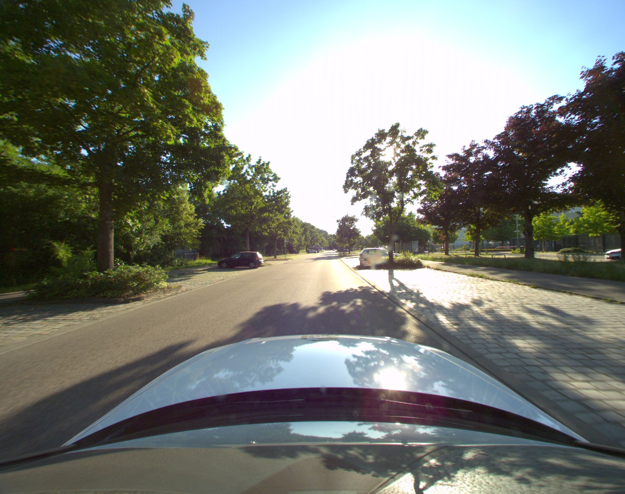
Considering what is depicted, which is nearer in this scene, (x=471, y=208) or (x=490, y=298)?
(x=490, y=298)

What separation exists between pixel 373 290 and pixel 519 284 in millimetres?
5131

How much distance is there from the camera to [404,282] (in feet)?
33.5

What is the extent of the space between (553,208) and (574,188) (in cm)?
734

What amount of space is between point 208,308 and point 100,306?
12.1 ft

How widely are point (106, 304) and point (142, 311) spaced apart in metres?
1.77

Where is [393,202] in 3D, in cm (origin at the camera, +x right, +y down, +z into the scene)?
(554, -304, 1688)

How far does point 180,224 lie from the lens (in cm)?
2558

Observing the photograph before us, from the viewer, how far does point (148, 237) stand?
59.4 ft

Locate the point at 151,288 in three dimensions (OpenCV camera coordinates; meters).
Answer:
(-6.24, 1.59, 8.81)

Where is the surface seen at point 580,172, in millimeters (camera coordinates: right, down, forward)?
(13282, -3633, 11758)

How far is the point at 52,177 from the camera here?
7.82m

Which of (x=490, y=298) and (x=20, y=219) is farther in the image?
(x=20, y=219)

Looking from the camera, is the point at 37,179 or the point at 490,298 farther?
the point at 37,179

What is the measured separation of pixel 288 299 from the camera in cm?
721

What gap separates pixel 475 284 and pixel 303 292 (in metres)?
6.56

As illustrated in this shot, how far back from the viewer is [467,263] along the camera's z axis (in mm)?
15844

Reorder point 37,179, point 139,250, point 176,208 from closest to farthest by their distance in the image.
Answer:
point 37,179, point 139,250, point 176,208

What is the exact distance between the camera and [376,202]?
638 inches

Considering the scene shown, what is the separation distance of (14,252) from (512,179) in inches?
1213

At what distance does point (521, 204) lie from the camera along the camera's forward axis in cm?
1705

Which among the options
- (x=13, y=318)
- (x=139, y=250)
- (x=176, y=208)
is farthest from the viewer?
(x=176, y=208)

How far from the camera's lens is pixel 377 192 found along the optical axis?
17185 millimetres
